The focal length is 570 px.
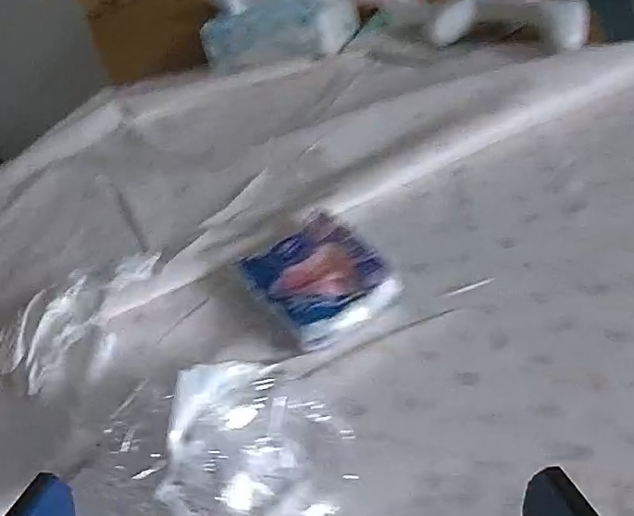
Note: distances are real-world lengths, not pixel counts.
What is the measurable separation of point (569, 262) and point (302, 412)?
5.74 inches

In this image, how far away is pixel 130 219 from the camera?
386 mm

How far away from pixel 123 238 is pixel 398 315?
0.206 m

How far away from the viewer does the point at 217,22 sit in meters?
0.546

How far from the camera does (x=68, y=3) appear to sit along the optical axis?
1203 mm

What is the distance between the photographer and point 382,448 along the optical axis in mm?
205

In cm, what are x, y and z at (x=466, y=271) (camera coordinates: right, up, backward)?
(7.2, -0.6, -26.7)

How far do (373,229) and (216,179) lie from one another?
13.8 cm

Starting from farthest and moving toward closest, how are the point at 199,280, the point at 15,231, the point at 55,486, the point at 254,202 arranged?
the point at 15,231
the point at 254,202
the point at 199,280
the point at 55,486

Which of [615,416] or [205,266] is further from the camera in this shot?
[205,266]

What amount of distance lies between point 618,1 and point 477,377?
55.9 centimetres

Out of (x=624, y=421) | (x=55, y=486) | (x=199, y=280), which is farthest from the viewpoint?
(x=199, y=280)

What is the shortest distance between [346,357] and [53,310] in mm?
147

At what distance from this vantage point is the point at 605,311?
0.227 metres

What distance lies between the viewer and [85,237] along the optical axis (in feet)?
1.272

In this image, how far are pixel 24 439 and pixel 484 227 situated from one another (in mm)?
255

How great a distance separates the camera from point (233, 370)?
0.208 m

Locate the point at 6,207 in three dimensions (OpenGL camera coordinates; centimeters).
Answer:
(-28.9, 5.3, -47.7)

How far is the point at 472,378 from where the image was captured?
22.0 cm

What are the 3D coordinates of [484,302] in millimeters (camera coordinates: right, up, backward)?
(76, -19, -249)

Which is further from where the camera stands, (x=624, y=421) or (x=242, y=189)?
(x=242, y=189)

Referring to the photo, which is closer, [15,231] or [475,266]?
[475,266]

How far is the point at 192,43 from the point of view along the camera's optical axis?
1.986 ft
